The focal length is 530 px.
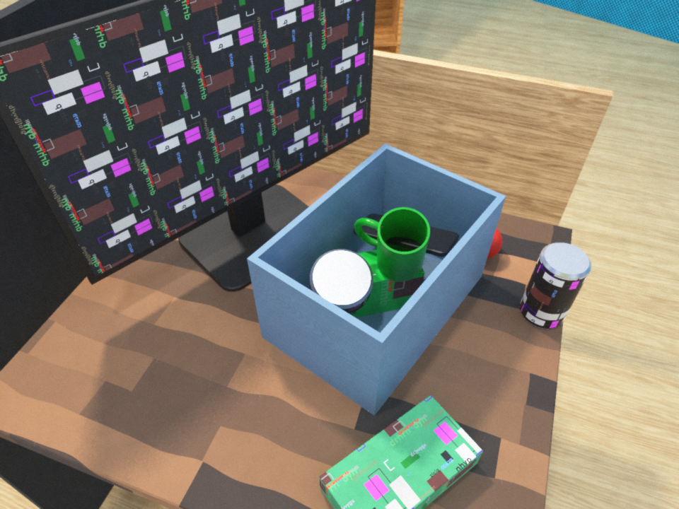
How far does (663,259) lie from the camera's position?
5.614ft

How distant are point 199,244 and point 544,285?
1.773 ft

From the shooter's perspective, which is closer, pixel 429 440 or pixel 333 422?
pixel 429 440

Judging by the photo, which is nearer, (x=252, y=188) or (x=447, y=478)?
(x=447, y=478)

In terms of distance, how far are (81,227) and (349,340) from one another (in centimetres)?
36.5

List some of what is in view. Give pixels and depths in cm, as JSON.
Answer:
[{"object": "monitor", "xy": [185, 121], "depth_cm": 68.4}, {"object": "mug", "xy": [397, 227], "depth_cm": 72.7}]

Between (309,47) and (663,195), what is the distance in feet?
5.54

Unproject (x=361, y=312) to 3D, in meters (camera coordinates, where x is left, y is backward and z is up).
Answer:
(-0.032, -0.785, -0.086)

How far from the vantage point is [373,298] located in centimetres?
76.7

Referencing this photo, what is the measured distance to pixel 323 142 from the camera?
0.90 m

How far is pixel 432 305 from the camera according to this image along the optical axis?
0.67m

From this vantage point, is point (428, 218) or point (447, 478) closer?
point (447, 478)

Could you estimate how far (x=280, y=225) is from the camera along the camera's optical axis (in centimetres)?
91.6

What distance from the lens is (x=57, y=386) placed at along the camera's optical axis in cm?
71.8

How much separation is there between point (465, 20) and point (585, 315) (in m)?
2.01

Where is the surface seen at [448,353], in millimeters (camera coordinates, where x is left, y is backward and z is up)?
(-154, -754, -140)

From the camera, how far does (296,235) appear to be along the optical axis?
70.0cm

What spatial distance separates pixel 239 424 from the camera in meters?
0.68
